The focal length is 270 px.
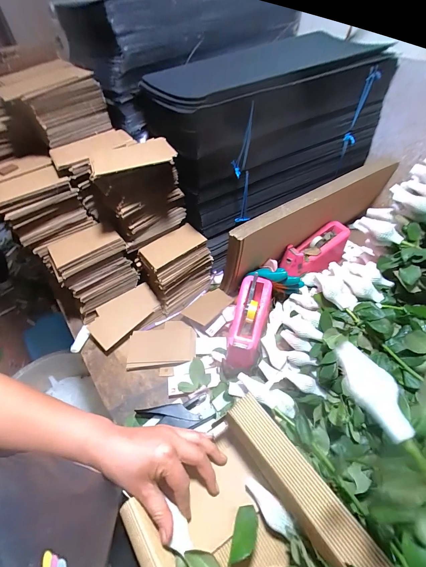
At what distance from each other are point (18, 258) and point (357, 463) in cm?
239.8

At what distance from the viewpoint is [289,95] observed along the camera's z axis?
1.576 feet

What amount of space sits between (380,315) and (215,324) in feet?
1.115

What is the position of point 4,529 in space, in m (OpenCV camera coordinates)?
(-0.137, 0.161, 0.175)

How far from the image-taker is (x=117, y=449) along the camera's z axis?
33.3 centimetres

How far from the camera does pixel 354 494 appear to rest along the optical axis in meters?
0.393

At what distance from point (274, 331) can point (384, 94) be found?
0.610 meters

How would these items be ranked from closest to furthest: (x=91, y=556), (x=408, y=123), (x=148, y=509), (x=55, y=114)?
(x=91, y=556), (x=148, y=509), (x=55, y=114), (x=408, y=123)

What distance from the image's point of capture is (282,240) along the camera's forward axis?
638 mm

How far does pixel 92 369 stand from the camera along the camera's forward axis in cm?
60.7

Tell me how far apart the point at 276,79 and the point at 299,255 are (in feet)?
1.170

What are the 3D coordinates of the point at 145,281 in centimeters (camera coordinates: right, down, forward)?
(-17.7, -0.4, 70.2)

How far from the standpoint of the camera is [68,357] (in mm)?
1131

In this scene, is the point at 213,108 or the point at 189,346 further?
the point at 189,346

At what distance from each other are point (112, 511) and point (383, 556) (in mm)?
279

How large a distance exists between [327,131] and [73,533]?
0.763 meters

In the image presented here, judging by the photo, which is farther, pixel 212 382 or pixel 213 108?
pixel 212 382

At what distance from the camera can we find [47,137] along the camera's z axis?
0.586m

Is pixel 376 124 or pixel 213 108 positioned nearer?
pixel 213 108

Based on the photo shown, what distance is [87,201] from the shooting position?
60.2 centimetres

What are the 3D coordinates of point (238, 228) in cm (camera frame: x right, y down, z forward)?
(5.1, -11.1, 54.4)

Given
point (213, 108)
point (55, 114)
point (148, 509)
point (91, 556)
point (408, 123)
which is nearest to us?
point (91, 556)

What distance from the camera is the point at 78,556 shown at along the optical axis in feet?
0.682
